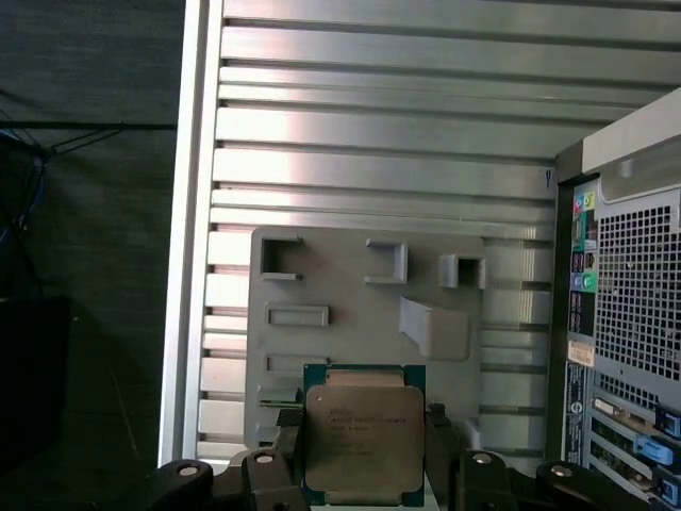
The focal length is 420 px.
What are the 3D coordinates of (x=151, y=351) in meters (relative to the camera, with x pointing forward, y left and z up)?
(1.240, 0.551, -0.271)

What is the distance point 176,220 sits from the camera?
15.86 inches

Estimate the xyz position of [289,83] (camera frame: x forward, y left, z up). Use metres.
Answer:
(0.407, 0.047, 0.170)

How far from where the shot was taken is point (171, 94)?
1.274m

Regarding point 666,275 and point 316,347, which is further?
point 316,347

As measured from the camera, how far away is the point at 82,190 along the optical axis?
4.150 feet

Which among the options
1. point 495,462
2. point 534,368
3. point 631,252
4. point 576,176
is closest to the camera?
point 495,462

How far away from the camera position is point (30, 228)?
1258 millimetres

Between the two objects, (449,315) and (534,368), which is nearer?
(449,315)

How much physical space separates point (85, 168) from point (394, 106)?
3.924 ft

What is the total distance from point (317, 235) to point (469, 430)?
0.222 metres

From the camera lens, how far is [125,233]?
125.8 centimetres

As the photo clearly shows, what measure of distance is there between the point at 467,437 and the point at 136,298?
112.8 cm

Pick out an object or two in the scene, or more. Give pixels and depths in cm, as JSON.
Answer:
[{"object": "grey holder block", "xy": [350, 308], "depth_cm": 39.4}, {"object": "cpu", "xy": [362, 437], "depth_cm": 15.1}]

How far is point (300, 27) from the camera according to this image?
409mm

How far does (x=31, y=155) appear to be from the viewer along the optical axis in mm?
1137

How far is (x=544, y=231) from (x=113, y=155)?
4.154 ft

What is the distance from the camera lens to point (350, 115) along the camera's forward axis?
406mm
